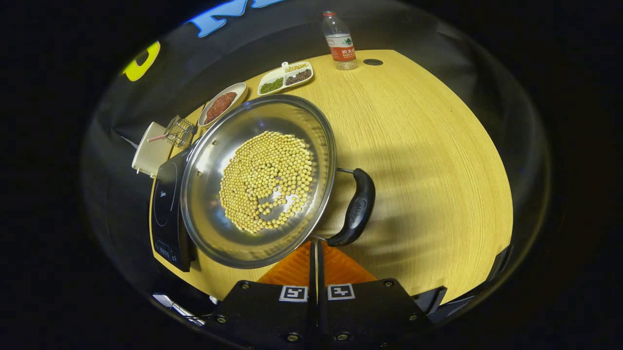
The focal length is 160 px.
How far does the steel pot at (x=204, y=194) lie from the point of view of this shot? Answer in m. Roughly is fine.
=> 0.24m
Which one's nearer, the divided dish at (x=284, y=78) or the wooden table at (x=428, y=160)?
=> the wooden table
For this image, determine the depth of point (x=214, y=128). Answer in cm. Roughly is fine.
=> 24cm
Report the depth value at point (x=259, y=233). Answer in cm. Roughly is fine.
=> 20cm
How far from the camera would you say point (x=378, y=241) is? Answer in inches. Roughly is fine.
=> 7in
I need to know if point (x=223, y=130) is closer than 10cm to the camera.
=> no
